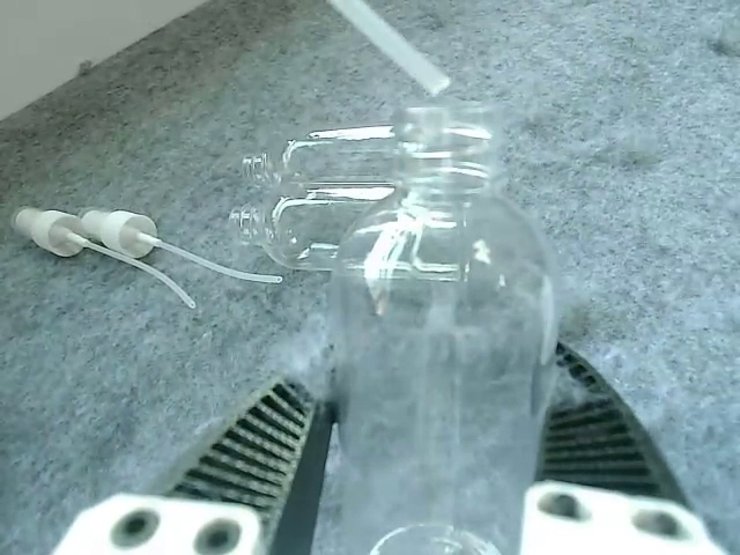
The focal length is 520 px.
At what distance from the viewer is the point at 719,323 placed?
201 millimetres

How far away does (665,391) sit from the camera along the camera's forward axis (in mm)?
187

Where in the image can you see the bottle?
(439, 335)

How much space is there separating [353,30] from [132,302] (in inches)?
10.52

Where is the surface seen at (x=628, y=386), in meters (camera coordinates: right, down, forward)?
(0.094, 0.040, 0.191)

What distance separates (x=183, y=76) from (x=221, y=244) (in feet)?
0.630

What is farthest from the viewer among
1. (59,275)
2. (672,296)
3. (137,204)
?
(137,204)

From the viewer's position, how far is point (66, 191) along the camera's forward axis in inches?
12.87

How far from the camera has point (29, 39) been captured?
15.44 inches

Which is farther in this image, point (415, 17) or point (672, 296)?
point (415, 17)

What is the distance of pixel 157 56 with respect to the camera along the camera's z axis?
16.66 inches

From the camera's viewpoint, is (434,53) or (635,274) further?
(434,53)

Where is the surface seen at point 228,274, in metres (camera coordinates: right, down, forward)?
(-0.070, -0.001, 0.259)

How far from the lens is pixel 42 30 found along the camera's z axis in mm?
396

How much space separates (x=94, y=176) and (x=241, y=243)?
5.18 inches

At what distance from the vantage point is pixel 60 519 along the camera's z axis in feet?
0.636

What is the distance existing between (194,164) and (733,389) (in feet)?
0.964

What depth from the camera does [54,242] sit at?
27.6 cm
